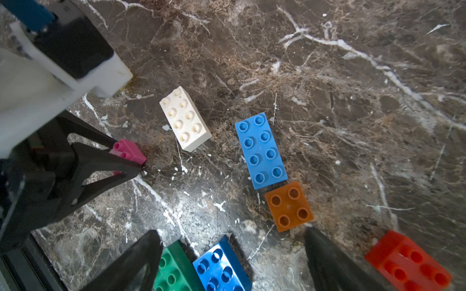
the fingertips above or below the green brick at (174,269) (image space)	above
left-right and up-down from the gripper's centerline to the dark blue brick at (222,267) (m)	left 0.01, down 0.07
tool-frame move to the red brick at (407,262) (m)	right 0.12, down 0.03, forward 0.01
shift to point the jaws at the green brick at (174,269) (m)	left 0.06, down 0.08
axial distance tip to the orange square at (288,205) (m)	0.04
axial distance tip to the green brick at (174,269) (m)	0.03
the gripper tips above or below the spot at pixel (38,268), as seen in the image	above
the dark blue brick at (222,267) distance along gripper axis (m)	0.02
